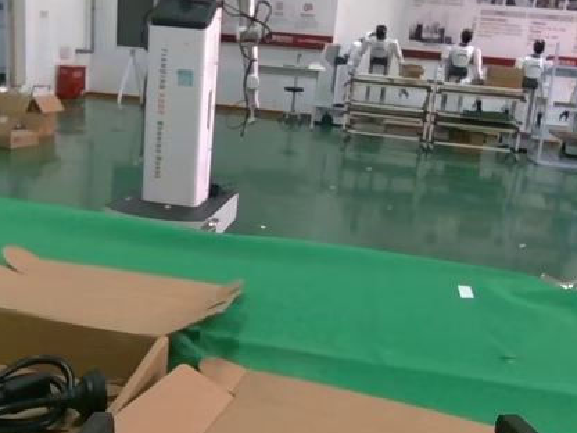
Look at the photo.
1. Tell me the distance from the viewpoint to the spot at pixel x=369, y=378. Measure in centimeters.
51.1 cm
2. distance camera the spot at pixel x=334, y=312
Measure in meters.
0.625 m
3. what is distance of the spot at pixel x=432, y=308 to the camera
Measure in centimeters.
65.4 cm
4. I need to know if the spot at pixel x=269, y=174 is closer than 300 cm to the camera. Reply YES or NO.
NO
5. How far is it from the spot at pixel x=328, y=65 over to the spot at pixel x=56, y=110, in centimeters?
295.9 cm
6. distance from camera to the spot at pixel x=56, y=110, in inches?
197.2 in
